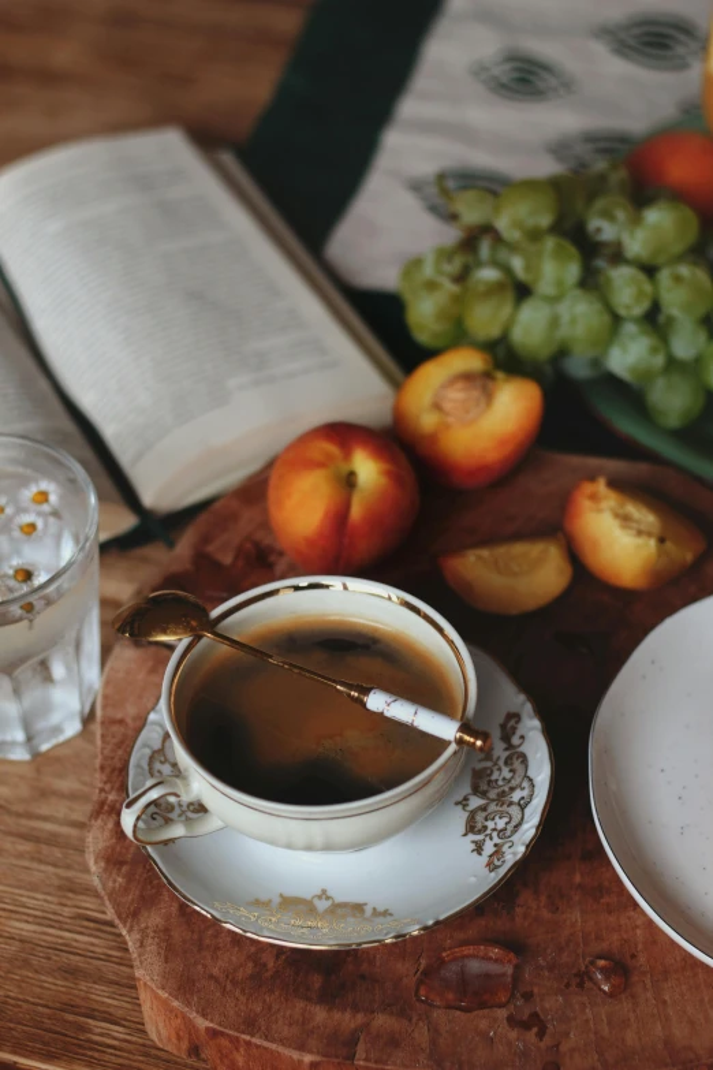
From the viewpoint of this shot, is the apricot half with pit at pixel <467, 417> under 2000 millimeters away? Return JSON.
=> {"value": true}
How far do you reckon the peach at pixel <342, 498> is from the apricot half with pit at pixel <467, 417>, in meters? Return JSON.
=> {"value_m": 0.069}
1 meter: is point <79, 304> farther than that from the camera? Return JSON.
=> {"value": false}
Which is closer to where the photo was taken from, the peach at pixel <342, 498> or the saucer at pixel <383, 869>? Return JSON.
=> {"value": "saucer"}
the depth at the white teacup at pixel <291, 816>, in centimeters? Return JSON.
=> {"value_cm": 52.1}
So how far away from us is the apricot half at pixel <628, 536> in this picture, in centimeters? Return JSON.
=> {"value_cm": 64.5}
